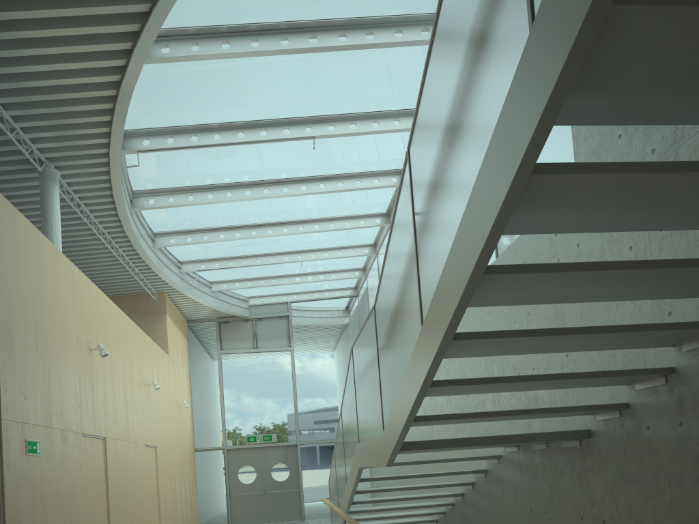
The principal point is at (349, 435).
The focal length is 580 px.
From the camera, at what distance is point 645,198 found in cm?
206

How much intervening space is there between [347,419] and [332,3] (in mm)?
4239

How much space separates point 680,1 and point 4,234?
558 cm

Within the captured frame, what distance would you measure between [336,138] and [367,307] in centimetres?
648

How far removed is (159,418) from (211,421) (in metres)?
4.35

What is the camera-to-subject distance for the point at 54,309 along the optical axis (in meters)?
6.33

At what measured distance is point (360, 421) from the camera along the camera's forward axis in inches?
224

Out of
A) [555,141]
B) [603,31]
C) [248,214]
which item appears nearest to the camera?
[603,31]

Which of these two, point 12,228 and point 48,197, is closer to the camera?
point 12,228

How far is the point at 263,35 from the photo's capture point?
5.93 m

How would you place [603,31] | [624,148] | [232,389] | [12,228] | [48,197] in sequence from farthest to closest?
[232,389]
[48,197]
[12,228]
[624,148]
[603,31]

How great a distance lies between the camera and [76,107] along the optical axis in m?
5.96

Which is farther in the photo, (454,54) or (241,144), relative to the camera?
(241,144)

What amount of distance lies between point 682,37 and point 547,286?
1117mm

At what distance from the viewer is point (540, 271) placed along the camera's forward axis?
2329mm

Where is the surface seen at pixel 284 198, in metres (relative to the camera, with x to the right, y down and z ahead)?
(-1.12, -4.08, 9.97)

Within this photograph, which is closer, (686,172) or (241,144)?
(686,172)

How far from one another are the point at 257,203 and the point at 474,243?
347 inches

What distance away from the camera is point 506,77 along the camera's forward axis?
5.91ft

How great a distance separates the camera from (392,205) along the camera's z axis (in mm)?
10875

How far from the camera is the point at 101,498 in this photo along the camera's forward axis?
7.60 metres

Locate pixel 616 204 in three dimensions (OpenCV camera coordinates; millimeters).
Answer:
(964, -836, 2097)

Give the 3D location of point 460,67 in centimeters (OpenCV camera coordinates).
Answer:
(42, -141, 221)
